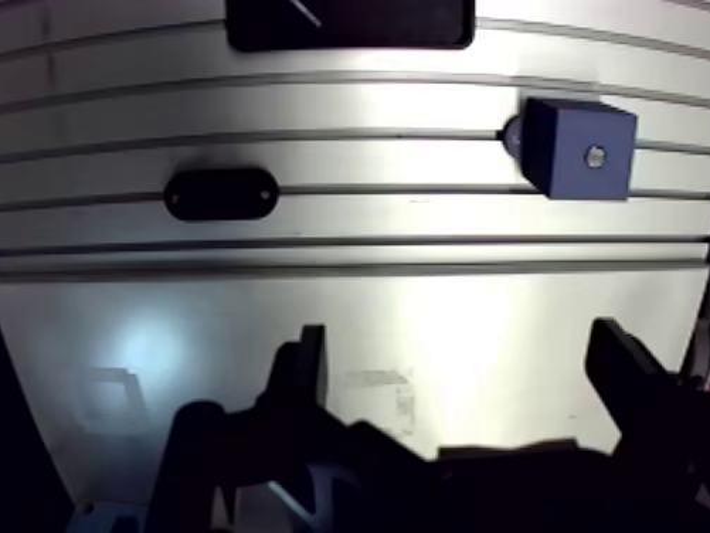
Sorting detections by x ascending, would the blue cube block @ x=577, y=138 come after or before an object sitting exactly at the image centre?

After.

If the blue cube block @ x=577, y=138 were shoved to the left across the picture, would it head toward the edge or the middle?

The middle.

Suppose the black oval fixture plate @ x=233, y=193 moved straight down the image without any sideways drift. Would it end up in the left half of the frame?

Yes.

